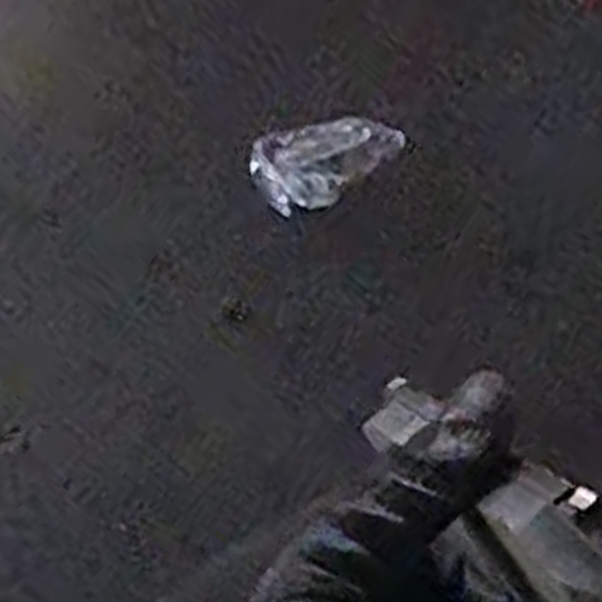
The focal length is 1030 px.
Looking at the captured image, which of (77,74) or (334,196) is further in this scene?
(77,74)

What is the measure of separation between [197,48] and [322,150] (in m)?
0.33

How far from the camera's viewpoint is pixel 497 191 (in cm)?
124.5

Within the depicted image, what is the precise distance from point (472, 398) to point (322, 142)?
818 mm

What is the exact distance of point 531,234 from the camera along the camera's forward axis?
4.071 feet

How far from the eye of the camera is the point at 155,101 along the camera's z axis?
1.30 meters

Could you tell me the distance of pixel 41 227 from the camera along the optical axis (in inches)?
49.55

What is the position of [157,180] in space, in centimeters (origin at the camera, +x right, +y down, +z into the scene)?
(-17.5, -14.4, 130.8)

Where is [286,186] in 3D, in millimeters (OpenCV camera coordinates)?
(-13, -109, 1029)

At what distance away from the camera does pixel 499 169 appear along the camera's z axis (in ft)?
4.10

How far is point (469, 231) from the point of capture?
1.23 metres

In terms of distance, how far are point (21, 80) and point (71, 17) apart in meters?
0.09

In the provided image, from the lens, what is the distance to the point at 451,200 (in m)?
1.24

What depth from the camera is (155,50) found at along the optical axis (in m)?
1.29

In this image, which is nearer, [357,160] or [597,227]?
[357,160]

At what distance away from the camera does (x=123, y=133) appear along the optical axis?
1.30 metres

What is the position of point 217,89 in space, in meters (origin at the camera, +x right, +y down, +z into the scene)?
(-0.101, -0.253, 1.312)

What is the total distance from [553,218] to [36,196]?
618mm

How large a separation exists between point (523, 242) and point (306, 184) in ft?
1.10

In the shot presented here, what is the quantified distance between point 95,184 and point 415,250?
39.7 cm
